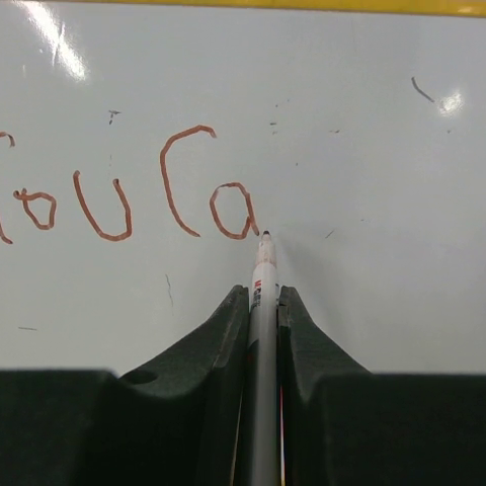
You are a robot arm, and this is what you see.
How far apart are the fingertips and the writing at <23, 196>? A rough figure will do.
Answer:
Approximately 14 cm
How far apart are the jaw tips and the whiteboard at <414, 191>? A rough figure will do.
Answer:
Approximately 9 cm
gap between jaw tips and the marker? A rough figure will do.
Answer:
Approximately 5 cm
